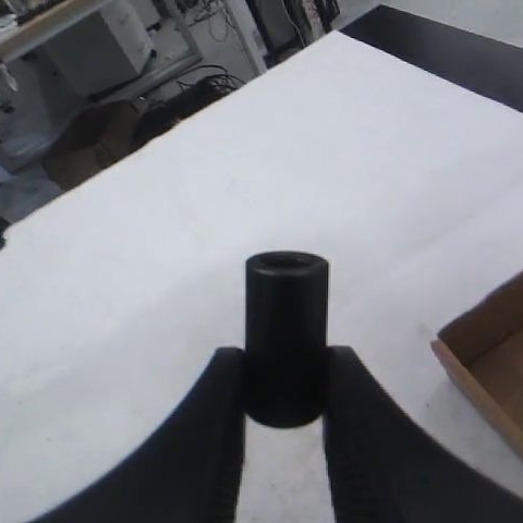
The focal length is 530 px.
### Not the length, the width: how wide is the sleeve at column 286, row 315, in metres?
0.017 m

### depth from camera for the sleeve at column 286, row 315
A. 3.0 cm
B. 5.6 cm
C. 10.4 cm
C

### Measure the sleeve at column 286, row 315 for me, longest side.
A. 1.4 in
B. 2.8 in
A

